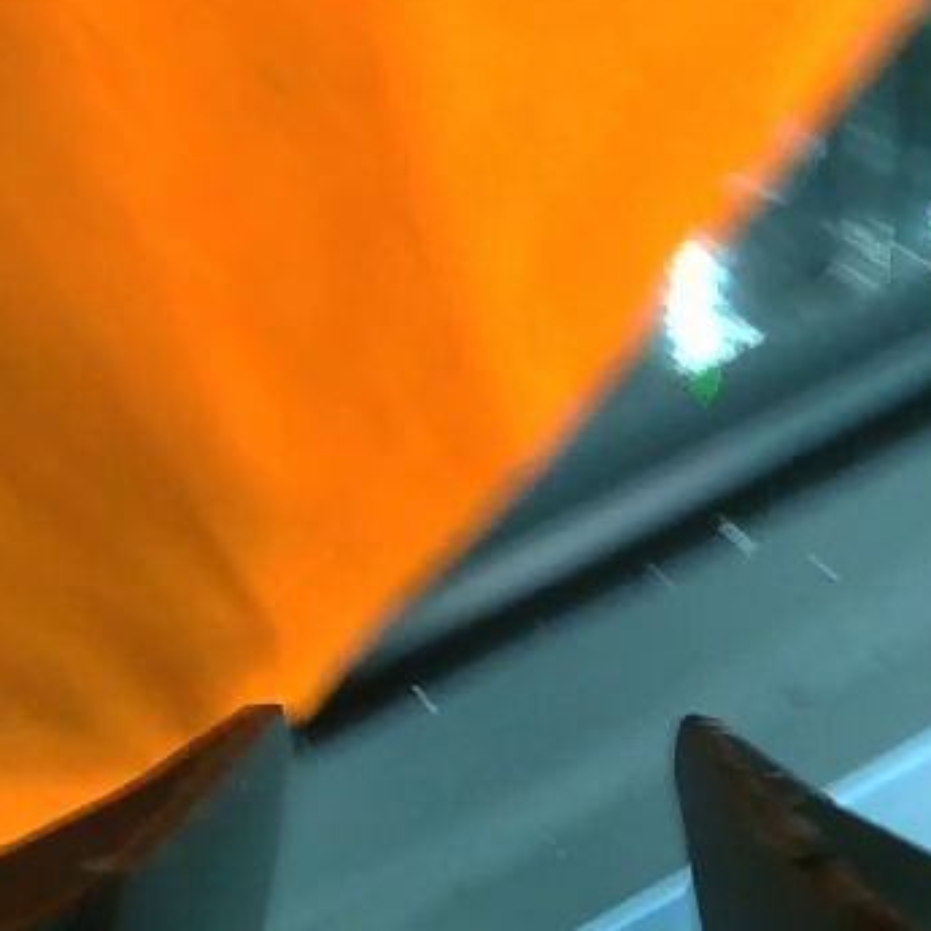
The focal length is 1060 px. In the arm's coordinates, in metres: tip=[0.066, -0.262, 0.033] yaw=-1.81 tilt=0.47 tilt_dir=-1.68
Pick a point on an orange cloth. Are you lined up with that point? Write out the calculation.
Orange cloth: at (109, 303)
Where the gripper would land: (409, 610)
Offset right in the image ≈ -0.032 m
Offset up in the image ≈ 0.062 m
Image right, in the arm's axes = (cos(yaw), sin(yaw)) = (cos(-1.81), sin(-1.81)) = (-0.237, -0.972)
Image up, in the arm's axes = (-sin(yaw), cos(yaw)) = (0.972, -0.237)
Move = offset right × image right + offset up × image up = -0.032 × (-0.237, -0.972) + 0.062 × (0.972, -0.237) = (0.068, 0.016) m
Goal = tip + move = (0.066, -0.262) + (0.068, 0.016) = (0.134, -0.246) m
Distance to move = √(0.068² + 0.016²) = 0.070 m
Lined up (within 0.02 m)? 0.070 ≥ 0.02, so no
